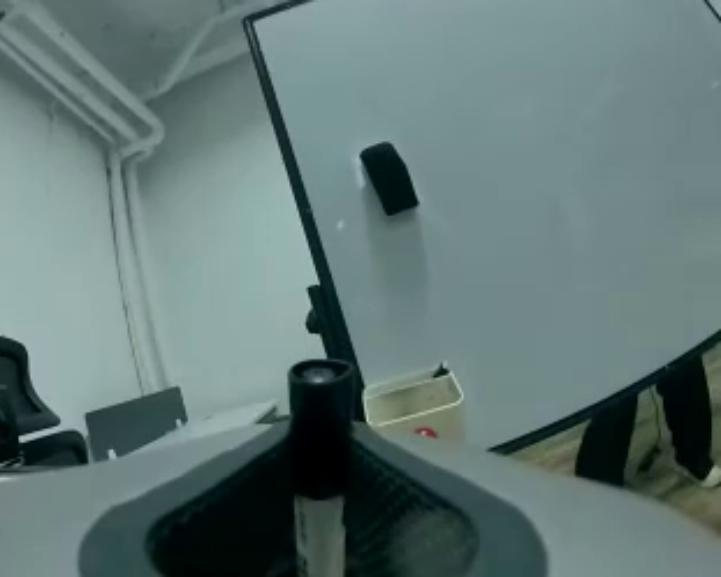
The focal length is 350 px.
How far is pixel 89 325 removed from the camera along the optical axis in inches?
65.38

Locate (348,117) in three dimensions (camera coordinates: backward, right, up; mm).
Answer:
(-540, -15, 285)

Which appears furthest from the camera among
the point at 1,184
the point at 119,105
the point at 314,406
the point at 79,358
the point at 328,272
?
the point at 119,105

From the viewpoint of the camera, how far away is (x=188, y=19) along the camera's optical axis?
206.1cm

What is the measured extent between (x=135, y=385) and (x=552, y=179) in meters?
2.40

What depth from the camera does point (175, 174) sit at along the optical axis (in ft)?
7.89

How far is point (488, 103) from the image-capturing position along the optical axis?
21.00 inches

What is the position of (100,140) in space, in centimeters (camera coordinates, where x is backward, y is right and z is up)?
(-208.3, -196.3, 110.9)

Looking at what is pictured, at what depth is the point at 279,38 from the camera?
559mm

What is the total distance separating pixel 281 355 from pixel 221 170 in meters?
1.45

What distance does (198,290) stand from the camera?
7.718ft

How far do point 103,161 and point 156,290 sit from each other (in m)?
1.08

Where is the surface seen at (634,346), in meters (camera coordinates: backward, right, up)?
(-0.497, 0.438, -0.099)

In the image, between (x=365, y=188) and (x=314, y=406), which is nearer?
(x=314, y=406)

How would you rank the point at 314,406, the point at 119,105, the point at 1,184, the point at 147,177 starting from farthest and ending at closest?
1. the point at 147,177
2. the point at 119,105
3. the point at 1,184
4. the point at 314,406

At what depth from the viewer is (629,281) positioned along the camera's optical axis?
50.5 centimetres

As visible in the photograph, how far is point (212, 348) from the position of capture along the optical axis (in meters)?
2.33

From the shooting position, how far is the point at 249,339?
2335mm

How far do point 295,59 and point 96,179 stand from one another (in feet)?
7.42

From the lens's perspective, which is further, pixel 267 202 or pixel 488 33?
pixel 267 202

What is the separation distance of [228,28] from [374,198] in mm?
2760

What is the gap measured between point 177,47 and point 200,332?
2252 millimetres

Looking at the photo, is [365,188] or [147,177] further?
[147,177]
